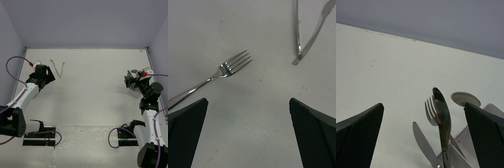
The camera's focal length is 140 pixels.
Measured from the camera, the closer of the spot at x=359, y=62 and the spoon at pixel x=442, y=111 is the spoon at pixel x=442, y=111.
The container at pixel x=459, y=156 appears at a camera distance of 236 millimetres.
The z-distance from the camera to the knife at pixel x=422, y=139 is 230 millimetres.
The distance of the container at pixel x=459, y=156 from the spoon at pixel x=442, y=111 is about 93 millimetres.
